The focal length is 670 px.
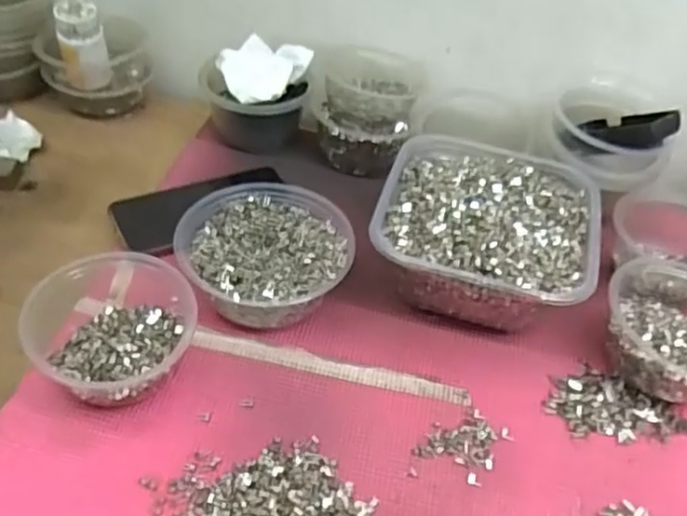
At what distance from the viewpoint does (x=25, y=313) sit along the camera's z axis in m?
0.445

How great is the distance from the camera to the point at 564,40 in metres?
0.644

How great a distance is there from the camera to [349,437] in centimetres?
46.9

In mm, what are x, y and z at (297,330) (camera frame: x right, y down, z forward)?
(-36, 57, 527)

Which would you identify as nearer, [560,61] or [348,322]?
[348,322]

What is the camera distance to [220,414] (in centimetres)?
47.0

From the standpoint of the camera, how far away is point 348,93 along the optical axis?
645 millimetres

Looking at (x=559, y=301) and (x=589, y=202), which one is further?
(x=589, y=202)

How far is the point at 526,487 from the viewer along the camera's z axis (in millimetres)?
449

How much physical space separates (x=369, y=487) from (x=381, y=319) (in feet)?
0.484

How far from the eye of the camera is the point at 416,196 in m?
0.552

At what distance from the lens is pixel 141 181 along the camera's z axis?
0.670 m

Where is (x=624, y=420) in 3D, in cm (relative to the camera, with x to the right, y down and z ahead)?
(20.5, 11.9, 48.9)

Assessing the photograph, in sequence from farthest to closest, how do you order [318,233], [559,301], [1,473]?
[318,233]
[559,301]
[1,473]

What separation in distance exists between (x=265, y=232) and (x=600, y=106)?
0.336 metres

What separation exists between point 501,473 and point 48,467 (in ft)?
0.974

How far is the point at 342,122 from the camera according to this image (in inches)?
25.65

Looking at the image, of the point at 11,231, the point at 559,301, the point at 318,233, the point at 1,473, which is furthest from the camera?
the point at 11,231

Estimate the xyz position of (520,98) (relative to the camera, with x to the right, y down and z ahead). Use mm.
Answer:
(177, -159, 668)

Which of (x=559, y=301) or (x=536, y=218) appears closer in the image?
(x=559, y=301)

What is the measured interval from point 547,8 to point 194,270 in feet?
1.355

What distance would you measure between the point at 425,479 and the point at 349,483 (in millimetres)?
52

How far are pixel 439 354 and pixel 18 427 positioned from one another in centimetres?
30.4
